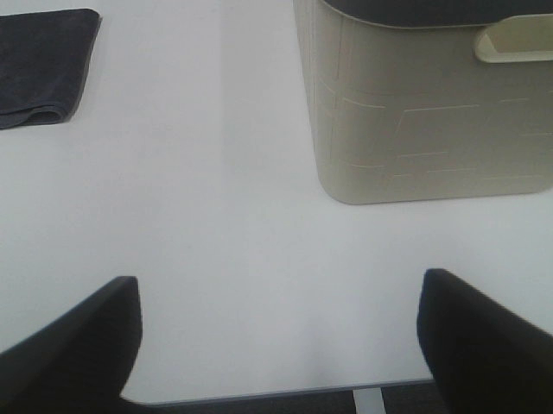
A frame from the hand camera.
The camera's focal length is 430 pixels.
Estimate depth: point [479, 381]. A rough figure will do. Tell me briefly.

From the viewpoint of this photo, point [479, 381] is 0.09 m away.

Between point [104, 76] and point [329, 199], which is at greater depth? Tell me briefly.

Of the two, point [104, 76] and point [329, 199], the farther is point [104, 76].

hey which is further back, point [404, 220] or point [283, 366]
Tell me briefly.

Of point [404, 220] and point [283, 366], the more distant from the viewpoint is point [404, 220].

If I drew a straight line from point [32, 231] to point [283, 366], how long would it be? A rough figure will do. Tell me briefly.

Point [32, 231] and point [283, 366] sit about 0.25 m from each other.

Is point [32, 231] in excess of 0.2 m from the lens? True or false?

true

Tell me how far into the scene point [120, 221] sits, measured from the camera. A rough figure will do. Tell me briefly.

Point [120, 221] lies at roughly 0.39 m from the camera.

